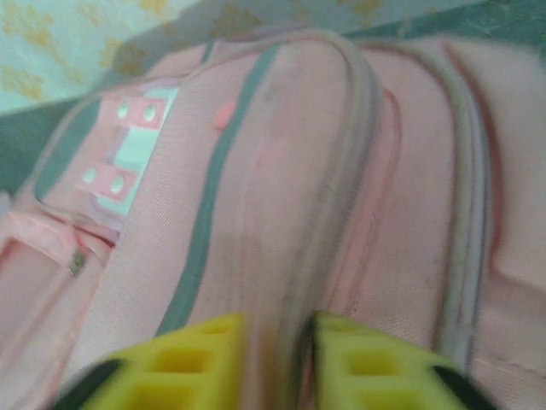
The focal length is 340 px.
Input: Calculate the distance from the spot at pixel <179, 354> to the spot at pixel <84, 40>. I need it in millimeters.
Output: Roughly 421 millimeters.
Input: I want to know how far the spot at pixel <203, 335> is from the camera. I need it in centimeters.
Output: Roughly 7.8 centimeters.
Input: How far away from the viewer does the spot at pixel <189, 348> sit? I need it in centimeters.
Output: Roughly 7.2 centimeters.
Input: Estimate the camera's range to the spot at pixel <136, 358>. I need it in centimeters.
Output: Roughly 6.9 centimeters.
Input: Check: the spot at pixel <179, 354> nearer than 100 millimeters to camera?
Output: Yes.
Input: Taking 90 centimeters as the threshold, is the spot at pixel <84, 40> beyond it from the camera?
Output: No.
